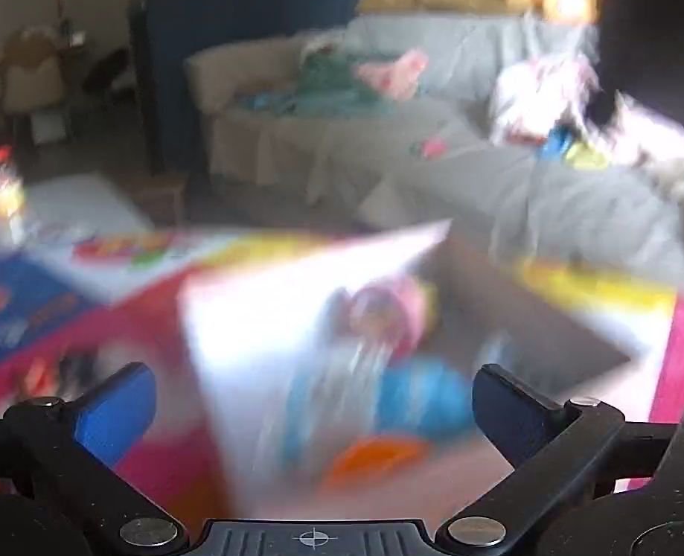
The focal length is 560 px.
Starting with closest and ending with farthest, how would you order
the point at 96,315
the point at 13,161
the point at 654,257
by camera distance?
the point at 96,315, the point at 654,257, the point at 13,161

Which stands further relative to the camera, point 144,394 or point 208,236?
point 208,236

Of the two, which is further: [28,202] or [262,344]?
[28,202]

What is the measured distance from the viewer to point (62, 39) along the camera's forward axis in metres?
3.251

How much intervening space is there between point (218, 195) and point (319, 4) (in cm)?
90.6

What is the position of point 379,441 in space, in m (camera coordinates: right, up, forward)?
(0.017, -0.070, 0.232)

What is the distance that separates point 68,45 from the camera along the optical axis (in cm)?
319.3

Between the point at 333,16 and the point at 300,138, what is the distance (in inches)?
41.82

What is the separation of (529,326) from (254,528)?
0.274m

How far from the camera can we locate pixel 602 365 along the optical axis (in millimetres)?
254

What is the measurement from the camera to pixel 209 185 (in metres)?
2.037

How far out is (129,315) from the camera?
16.20 inches

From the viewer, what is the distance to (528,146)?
1.089m

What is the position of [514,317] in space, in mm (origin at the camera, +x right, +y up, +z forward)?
(104, -25, 324)

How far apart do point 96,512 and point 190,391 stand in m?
0.283

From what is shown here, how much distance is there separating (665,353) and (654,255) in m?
0.381

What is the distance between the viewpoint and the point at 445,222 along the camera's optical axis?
959 millimetres

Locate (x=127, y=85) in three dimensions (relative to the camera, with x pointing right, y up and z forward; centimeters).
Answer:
(-141.6, 126.1, 333.4)

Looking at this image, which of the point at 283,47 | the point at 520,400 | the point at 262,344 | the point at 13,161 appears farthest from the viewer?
the point at 283,47

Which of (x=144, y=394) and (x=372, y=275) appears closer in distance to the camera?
(x=144, y=394)

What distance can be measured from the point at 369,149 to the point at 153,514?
117.2cm

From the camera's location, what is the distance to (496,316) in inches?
13.48

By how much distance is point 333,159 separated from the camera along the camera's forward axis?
124.2cm
